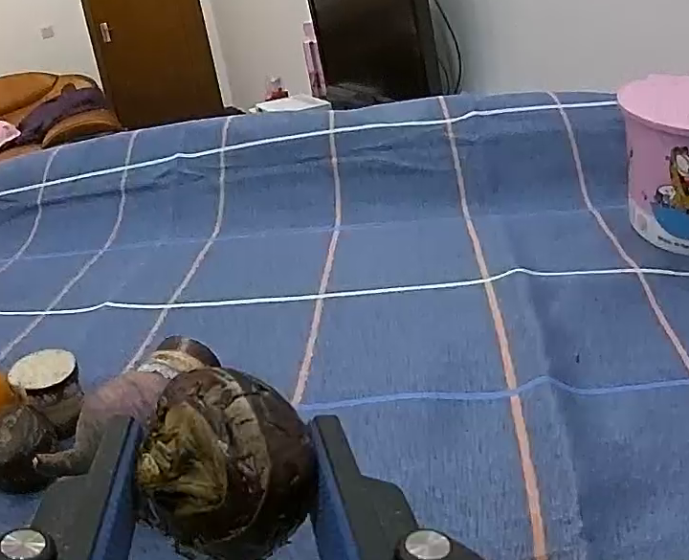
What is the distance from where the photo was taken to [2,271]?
0.410 m

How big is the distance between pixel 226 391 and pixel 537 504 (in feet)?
0.392

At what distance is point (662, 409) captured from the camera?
20.7cm

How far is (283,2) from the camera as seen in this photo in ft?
9.158

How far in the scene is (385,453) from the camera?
0.207 metres

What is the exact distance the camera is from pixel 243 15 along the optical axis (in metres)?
3.438

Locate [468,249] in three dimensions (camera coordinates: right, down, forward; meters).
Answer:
(0.074, -0.018, 0.345)

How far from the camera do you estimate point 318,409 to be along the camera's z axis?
23.3 cm

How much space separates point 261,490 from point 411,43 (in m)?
1.669

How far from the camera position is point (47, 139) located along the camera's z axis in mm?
3011

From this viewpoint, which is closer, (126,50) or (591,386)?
(591,386)

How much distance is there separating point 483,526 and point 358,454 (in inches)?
2.20

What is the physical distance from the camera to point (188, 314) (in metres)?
0.319

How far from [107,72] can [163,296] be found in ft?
13.977

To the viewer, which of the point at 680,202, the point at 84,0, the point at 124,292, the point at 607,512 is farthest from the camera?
the point at 84,0

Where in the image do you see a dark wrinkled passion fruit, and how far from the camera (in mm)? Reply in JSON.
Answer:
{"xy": [227, 464], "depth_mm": 99}

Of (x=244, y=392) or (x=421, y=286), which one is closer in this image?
(x=244, y=392)

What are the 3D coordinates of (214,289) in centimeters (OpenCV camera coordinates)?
(-7.6, 0.6, 34.2)
